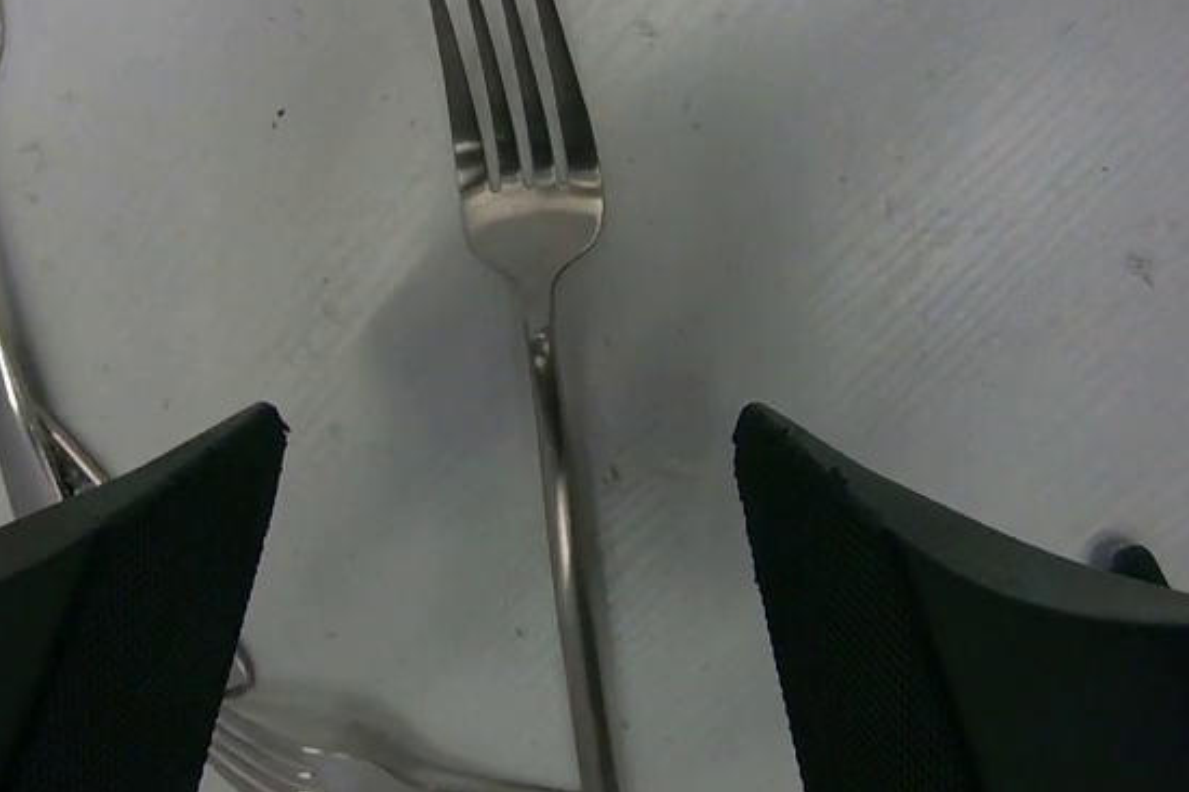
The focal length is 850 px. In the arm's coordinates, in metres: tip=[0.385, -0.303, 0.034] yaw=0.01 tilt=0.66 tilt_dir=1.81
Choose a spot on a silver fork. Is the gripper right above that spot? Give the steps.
Silver fork: at (535, 213)
Where the gripper would land: (522, 419)
Error right in the picture ≈ 0.003 m
Error up in the picture ≈ 0.042 m
Picture right, in the arm's axes = (cos(yaw), sin(yaw)) = (cos(0.01), sin(0.01)) = (1.000, 0.010)
Picture up, in the arm's axes = (-sin(yaw), cos(yaw)) = (-0.010, 1.000)
Move = error right × picture right + error up × picture up = 0.003 × (1.000, 0.010) + 0.042 × (-0.010, 1.000) = (0.003, 0.042) m
New position = tip + move = (0.385, -0.303) + (0.003, 0.042) = (0.388, -0.261) m
Distance to move = √(0.003² + 0.042²) = 0.042 m
Lined up (within 0.02 m)? 0.042 ≥ 0.02, so no
